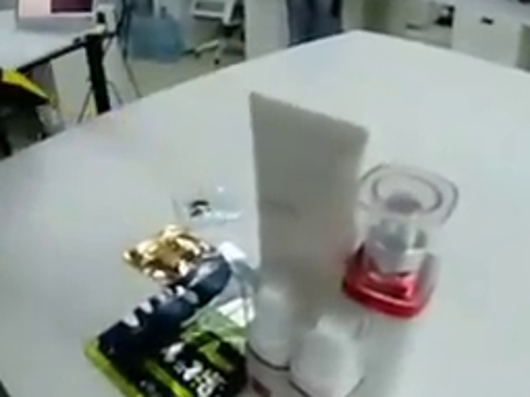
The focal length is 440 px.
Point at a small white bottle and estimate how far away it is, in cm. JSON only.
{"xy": [327, 360], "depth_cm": 17.2}
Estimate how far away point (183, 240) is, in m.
0.40
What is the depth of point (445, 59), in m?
0.94
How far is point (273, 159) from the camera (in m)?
0.19
